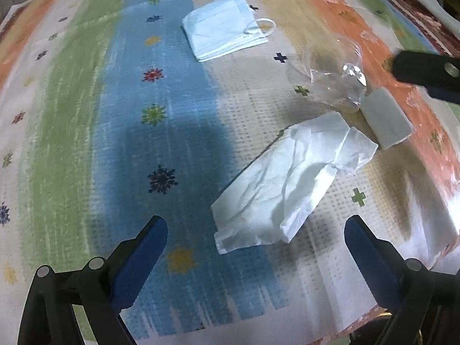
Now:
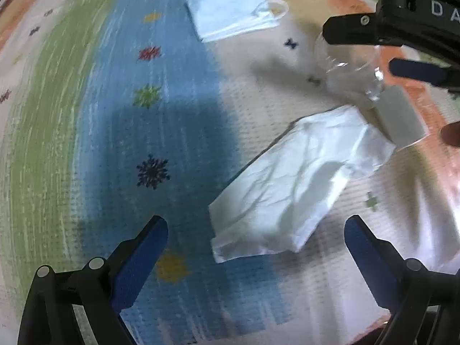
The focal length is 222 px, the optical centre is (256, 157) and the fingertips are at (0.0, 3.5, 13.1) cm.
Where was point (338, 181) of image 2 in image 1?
[323, 178]
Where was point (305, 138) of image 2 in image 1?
[293, 143]
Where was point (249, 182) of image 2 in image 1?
[245, 184]
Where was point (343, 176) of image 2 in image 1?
[329, 174]
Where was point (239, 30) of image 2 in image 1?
[232, 48]
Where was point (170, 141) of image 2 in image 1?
[176, 153]
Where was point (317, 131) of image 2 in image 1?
[303, 136]
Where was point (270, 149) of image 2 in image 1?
[263, 155]
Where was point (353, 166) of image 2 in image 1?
[338, 166]
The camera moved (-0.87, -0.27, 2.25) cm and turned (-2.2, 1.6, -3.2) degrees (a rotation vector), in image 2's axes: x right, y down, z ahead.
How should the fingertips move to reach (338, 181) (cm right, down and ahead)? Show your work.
Match in image 1: (323, 178)
Lens distortion: too large to triangulate
Depth by eye: about 13.6 cm
Right of the camera: about 5.3 cm
Down from the camera: about 1.5 cm
Offset = (right, down, depth) - fingertips = (5.3, 1.5, 13.6) - (0.0, 3.5, 13.1) = (5.3, -2.0, 0.5) cm
Between the fingers? no
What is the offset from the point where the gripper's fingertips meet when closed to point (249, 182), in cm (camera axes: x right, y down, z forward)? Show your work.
Match in image 1: (245, 184)
Lens distortion: small
Corrected for the turn = (245, 184) rotated by (2.2, -1.6, 3.2) degrees = (238, 175)
Parallax in x = 238 - 249 = -11 px
Pixels from centre = 238 - 256 = -18 px
Depth = (focal length * move right - pixels from centre * move ahead) / parallax = (222 * (-0.87) - (-18) * 2.25) / (-11) = (-193.14 - (-40.5)) / (-11) = -152.64 / (-11) = 13.9 cm
Right of the camera = (x - centre x) * depth / focal length = (249 - 256) * 13.9 / 222 = -0.4 cm
Down from the camera = (y - centre y) * depth / focal length = (182 - 157) * 13.9 / 222 = 1.6 cm
Offset = (right, down, depth) - fingertips = (-0.4, 1.6, 13.9) - (0.0, 3.5, 13.1) = (-0.4, -1.9, 0.8) cm
Between the fingers? maybe
